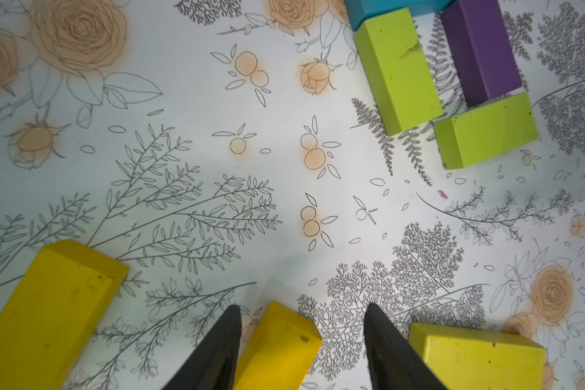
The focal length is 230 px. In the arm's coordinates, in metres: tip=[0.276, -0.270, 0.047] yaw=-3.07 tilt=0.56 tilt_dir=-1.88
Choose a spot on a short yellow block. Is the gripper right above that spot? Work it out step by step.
Short yellow block: at (281, 342)
Spot straight below the gripper: (285, 286)
Gap right in the picture ≈ -0.004 m
Gap up in the picture ≈ -0.021 m
Picture right, in the arm's axes = (cos(yaw), sin(yaw)) = (cos(-3.07), sin(-3.07)) = (-0.997, -0.072)
Picture up, in the arm's axes = (-sin(yaw), cos(yaw)) = (0.072, -0.997)
Move = gap right * picture right + gap up * picture up = -0.004 * (-0.997, -0.072) + (-0.021) * (0.072, -0.997) = (0.002, 0.021) m
New position = tip + move = (0.276, -0.270) + (0.002, 0.021) = (0.278, -0.249) m
Length of the move = sqrt(0.002^2 + 0.021^2) = 0.021 m
Lined up (within 0.02 m)? 0.021 >= 0.02, so no
